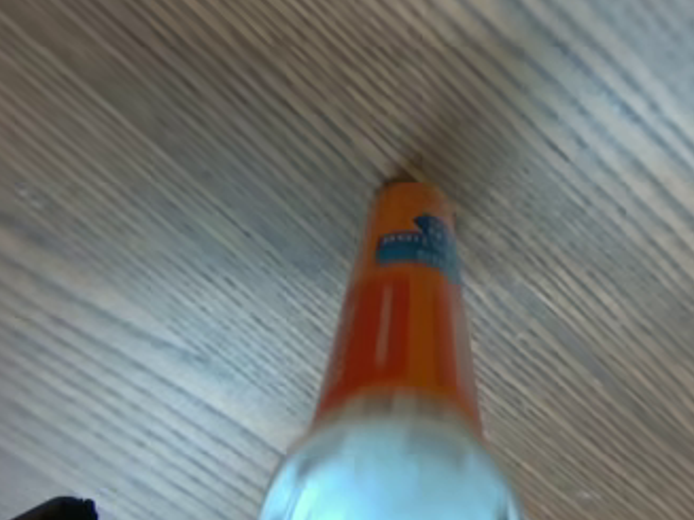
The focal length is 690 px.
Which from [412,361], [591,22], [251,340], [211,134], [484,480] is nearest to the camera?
[484,480]

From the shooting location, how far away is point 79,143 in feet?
0.709

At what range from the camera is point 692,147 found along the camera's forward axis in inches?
7.68

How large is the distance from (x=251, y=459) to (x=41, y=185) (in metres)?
0.114

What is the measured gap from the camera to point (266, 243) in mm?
220

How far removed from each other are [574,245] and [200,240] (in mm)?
117

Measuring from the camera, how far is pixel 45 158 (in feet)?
0.718

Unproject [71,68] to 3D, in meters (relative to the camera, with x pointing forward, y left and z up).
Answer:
(0.209, 0.078, 0.054)

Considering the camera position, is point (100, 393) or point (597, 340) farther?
point (100, 393)

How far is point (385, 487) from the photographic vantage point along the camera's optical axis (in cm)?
8.3

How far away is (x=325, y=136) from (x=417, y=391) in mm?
124

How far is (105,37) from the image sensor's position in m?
0.205

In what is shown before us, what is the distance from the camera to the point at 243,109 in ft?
0.679

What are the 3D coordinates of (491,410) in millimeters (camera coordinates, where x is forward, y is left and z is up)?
(232, -50, -52)

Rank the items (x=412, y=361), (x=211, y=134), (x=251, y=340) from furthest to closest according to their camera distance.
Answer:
(x=251, y=340) → (x=211, y=134) → (x=412, y=361)

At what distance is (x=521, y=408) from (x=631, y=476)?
0.166 feet

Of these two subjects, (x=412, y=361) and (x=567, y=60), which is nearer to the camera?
(x=412, y=361)

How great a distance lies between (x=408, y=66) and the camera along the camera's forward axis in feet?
0.648

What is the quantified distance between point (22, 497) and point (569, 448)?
0.665 ft

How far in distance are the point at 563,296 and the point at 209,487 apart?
145mm

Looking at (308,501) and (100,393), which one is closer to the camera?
(308,501)

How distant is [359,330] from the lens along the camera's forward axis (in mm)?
120

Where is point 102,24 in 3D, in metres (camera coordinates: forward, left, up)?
(0.204, 0.067, 0.065)
